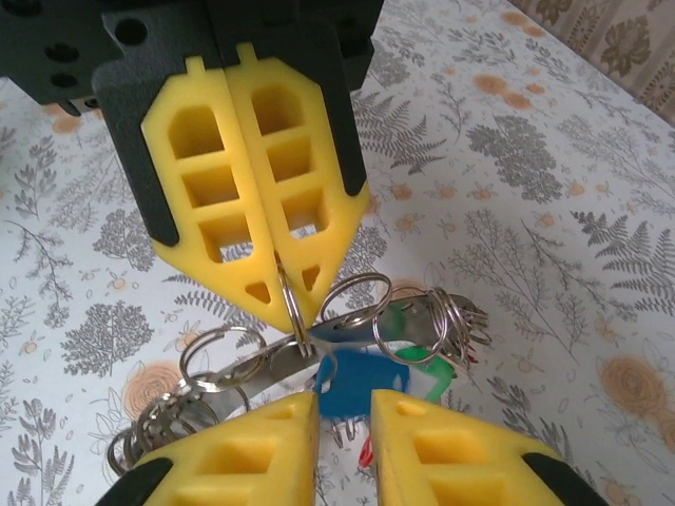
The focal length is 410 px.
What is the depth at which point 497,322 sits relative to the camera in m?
0.320

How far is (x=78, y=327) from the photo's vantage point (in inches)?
11.99

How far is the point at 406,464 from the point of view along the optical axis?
0.200ft

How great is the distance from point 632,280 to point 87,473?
43.1cm

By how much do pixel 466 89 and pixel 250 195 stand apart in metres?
0.475

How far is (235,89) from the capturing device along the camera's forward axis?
0.087 meters

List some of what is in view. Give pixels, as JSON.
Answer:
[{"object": "keys", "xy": [357, 383]}]

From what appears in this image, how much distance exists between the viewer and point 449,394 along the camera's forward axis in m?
0.287

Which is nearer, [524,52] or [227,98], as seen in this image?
[227,98]

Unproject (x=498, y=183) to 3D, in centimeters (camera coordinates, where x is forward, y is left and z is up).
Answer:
(40.6, -15.6, 6.8)

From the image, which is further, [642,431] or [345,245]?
[642,431]

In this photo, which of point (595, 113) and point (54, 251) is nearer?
point (54, 251)

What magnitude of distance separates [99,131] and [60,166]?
56mm

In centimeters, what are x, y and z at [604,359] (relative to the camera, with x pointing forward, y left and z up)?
(30.6, -19.8, -8.1)

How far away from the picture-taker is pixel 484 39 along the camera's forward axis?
561mm

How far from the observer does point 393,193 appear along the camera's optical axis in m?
0.393

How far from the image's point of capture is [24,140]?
41.6 centimetres

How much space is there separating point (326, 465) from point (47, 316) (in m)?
0.235
